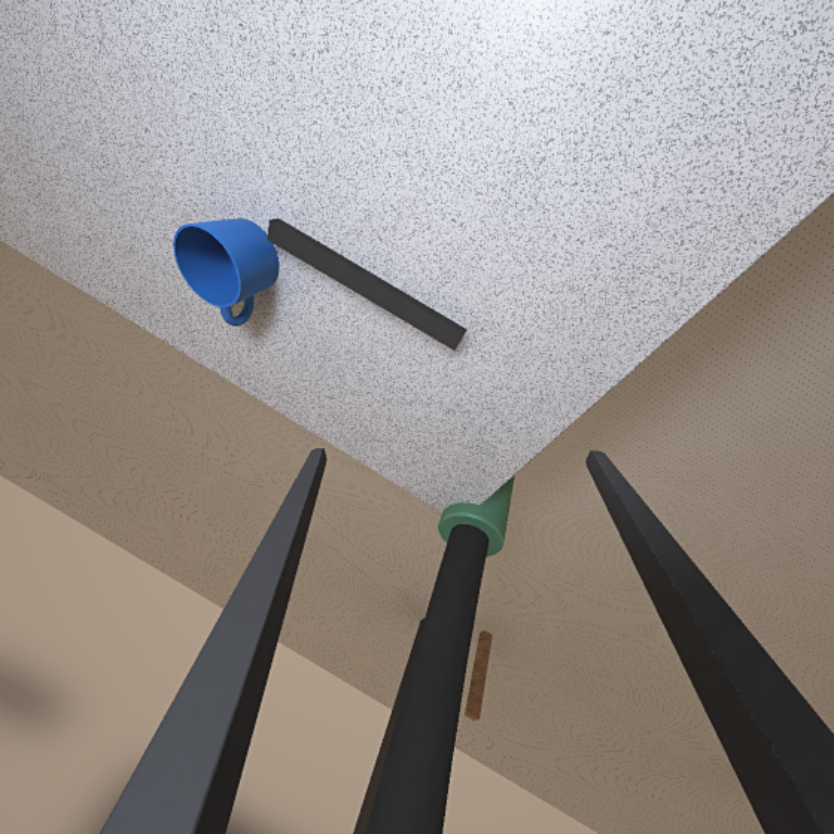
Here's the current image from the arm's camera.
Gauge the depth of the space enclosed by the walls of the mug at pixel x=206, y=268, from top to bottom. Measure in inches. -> About 2 in.
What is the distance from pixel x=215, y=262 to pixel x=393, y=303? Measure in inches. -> About 8 in.
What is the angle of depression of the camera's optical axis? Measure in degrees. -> About 49 deg.
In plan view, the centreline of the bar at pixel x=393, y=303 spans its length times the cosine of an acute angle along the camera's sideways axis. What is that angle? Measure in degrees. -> About 24 deg.
